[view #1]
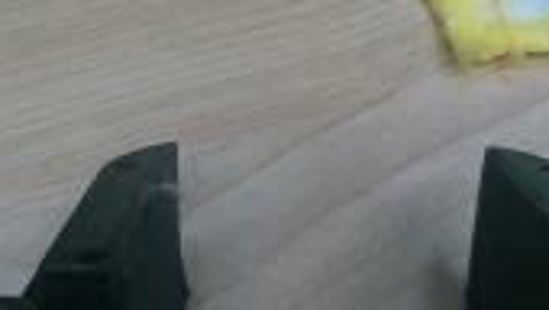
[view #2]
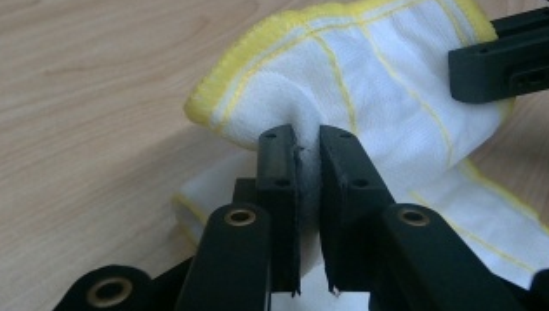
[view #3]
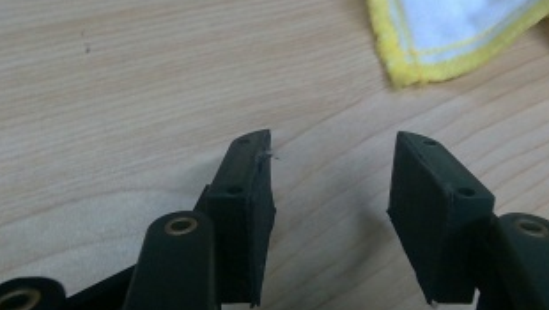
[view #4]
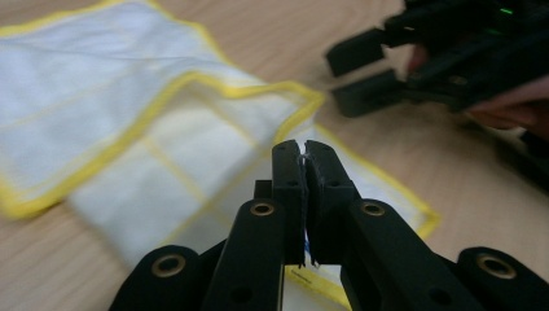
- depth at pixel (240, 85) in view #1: 12.8 centimeters
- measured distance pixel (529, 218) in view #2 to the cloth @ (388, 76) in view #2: 12.2 centimeters
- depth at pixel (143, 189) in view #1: 8.4 centimeters
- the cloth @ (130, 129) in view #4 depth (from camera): 14.1 centimeters
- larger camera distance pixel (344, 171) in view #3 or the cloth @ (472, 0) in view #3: The cloth @ (472, 0) in view #3
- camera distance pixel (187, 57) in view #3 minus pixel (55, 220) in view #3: 2.8 centimeters
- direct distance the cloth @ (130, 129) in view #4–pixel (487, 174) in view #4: 24.6 centimeters
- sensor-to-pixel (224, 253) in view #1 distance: 11.1 centimeters
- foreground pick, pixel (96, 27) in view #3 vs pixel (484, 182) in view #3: Pixel (484, 182) in view #3
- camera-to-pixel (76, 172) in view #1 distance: 11.8 centimeters
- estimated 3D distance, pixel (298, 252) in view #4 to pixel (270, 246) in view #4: 2.5 centimeters
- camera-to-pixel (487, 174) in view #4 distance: 21.1 centimeters
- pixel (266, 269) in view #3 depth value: 10.6 centimeters
